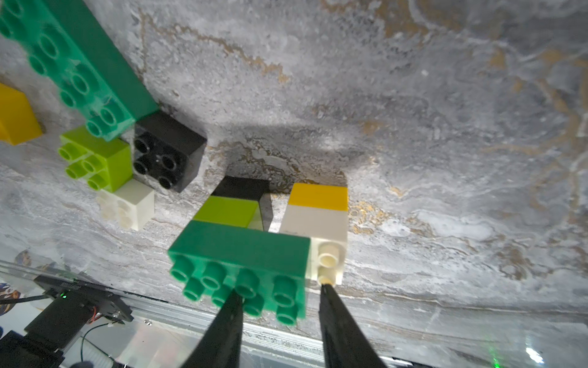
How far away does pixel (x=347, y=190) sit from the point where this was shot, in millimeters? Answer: Roughly 118 mm.
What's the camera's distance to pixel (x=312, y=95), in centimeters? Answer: Around 9.5 cm.
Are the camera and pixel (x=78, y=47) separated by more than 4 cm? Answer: yep
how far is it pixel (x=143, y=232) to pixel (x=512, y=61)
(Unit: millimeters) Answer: I get 264 mm.
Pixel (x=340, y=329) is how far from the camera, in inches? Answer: Roughly 2.7 in.
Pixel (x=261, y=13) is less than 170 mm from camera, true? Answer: yep
